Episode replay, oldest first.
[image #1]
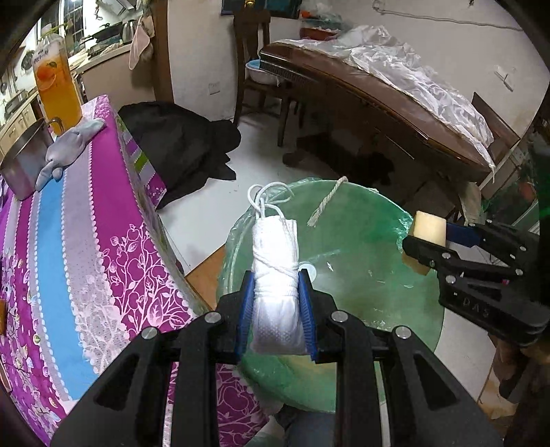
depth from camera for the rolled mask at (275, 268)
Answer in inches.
Somewhere near 4.6 inches.
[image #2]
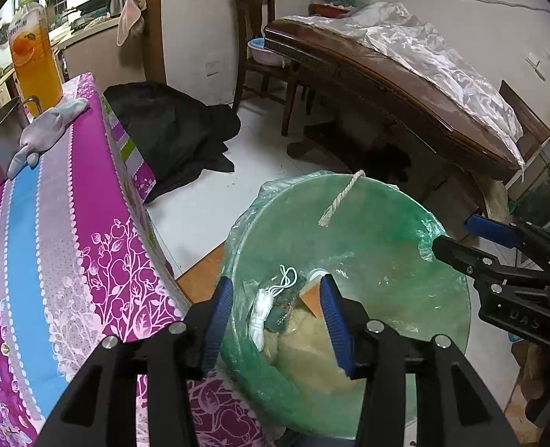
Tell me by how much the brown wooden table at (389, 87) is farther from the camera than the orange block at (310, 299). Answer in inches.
The brown wooden table at (389, 87) sits 3.9 inches further back.
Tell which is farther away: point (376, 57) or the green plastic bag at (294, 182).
That would be point (376, 57).
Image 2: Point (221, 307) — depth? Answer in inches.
It's 4.1 inches away.
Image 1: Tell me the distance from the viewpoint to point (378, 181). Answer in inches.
The depth is 50.3 inches.
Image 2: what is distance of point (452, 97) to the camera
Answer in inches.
Its depth is about 18.4 inches.
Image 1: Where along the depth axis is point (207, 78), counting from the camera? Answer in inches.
Maybe 44.1 inches.
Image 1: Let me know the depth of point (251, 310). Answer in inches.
Depth: 4.2 inches.
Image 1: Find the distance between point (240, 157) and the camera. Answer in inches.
I'd say 52.2 inches.
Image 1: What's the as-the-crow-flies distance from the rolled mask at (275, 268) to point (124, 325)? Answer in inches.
I get 5.7 inches.
